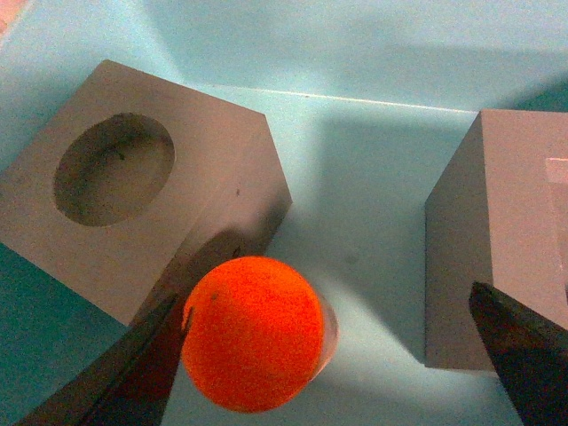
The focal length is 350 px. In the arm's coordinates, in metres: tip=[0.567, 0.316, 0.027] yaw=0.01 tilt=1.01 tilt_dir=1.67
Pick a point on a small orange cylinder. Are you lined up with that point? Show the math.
Small orange cylinder: pixel (256, 330)
Spot straight below the gripper: (314, 306)
Offset right in the image ~ -0.018 m
Offset up in the image ~ -0.007 m
Image right, in the arm's axes = (cos(yaw), sin(yaw)) = (cos(0.01), sin(0.01)) = (1.000, 0.010)
Image up, in the arm's axes = (-sin(yaw), cos(yaw)) = (-0.010, 1.000)
Move = offset right * image right + offset up * image up = -0.018 * (1.000, 0.010) + (-0.007) * (-0.010, 1.000) = (-0.018, -0.007) m
Goal = tip + move = (0.567, 0.316) + (-0.018, -0.007) = (0.549, 0.309) m
Length of the move = sqrt((-0.018)**2 + (-0.007)**2) = 0.019 m
Lined up (within 0.02 m)? 0.019 < 0.02, so yes
